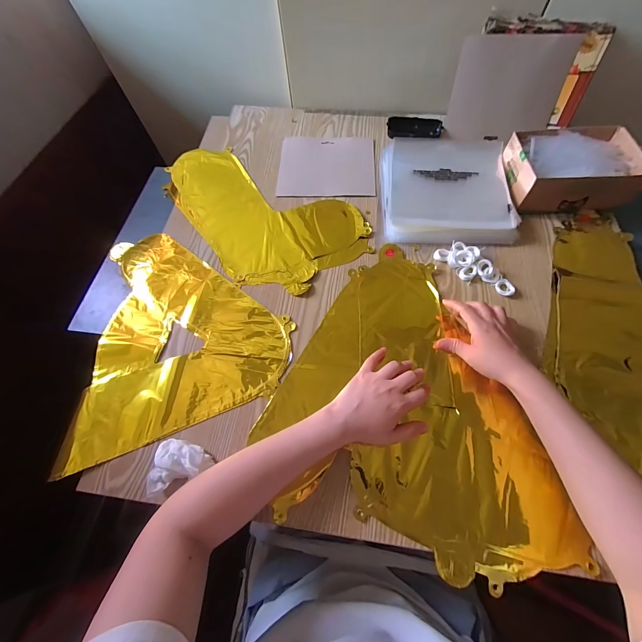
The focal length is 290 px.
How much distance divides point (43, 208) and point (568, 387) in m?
1.13

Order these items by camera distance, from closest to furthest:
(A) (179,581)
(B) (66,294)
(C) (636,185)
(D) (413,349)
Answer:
(A) (179,581), (D) (413,349), (C) (636,185), (B) (66,294)

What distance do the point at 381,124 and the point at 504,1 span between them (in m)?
0.26

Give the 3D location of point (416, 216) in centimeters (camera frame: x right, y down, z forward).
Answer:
(16.4, -17.9, 50.4)

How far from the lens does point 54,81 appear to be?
0.79m

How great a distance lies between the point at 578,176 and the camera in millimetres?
471

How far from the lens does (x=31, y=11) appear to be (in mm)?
712

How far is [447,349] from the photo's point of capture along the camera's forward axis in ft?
1.37

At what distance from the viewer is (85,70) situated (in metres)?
0.84

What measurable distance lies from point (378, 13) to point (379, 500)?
0.81 meters

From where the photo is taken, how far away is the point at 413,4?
0.53 m

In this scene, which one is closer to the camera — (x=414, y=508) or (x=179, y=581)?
(x=179, y=581)

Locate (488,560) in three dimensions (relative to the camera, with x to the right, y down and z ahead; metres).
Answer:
(0.185, 0.265, 0.325)

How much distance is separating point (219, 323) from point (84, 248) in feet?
2.27

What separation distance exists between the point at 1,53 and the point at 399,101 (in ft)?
3.02

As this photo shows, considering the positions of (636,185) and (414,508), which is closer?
(414,508)

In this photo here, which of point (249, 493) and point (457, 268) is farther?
point (457, 268)

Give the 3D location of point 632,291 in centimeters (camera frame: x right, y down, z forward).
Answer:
(48.0, -4.5, 45.3)

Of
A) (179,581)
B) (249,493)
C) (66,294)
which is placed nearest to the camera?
(179,581)

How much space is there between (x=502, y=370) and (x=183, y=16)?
1163 mm

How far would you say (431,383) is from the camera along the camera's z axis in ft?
1.34

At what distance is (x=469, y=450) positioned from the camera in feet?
1.21

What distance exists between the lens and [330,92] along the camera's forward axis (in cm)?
63.4
